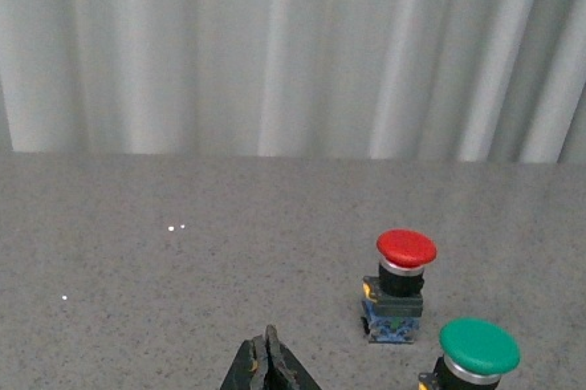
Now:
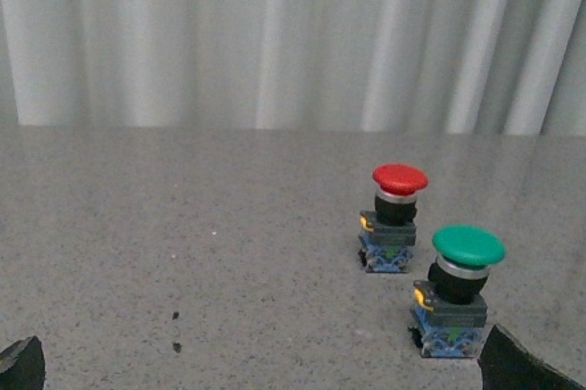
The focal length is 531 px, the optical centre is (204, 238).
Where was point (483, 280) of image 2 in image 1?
[493, 385]
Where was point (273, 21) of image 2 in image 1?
[276, 46]
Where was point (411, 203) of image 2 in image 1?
[418, 275]
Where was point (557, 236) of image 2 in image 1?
[575, 294]
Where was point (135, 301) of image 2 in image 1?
[121, 380]
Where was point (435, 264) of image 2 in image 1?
[442, 361]
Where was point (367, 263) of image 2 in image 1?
[370, 332]
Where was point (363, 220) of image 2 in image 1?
[367, 288]
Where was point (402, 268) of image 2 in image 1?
[407, 338]
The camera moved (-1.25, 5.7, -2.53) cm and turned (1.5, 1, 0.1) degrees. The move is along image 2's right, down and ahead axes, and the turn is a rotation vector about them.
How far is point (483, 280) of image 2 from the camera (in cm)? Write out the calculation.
Same point in image 1: (493, 385)
Lens distortion: small
Without the rotation = (493, 385) rotated by (-1.5, -1, -0.1) degrees = (483, 398)
Parallax in y = 398 - 280 = 118 px
Pixels from centre = 398 - 238 = 160 px
Depth = (focal length * move down - pixels from centre * move ahead) / parallax = (531 * 5.7 - 160 * (-2.53)) / 118 = (3026.7 - (-404.8)) / 118 = 3431.5 / 118 = 29.1 cm
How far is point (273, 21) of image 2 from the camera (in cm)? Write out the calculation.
Same point in image 1: (276, 46)
Lens distortion: small
Without the rotation = (276, 46) rotated by (-1.5, -1, -0.1) degrees = (266, 62)
Parallax in y = 62 - 21 = 41 px
Pixels from centre = 62 - 238 = -176 px
Depth = (focal length * move down - pixels from centre * move ahead) / parallax = (531 * 5.7 - (-176) * (-2.53)) / 41 = (3026.7 - 445.28) / 41 = 2581.42 / 41 = 63.0 cm
